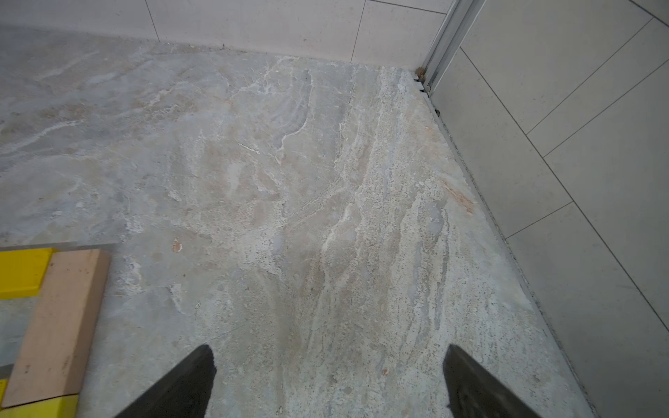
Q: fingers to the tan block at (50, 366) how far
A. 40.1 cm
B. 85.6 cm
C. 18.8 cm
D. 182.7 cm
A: C
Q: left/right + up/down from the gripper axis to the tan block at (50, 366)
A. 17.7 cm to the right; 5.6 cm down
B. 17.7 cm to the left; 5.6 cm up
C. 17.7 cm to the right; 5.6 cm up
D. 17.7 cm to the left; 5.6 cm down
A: D
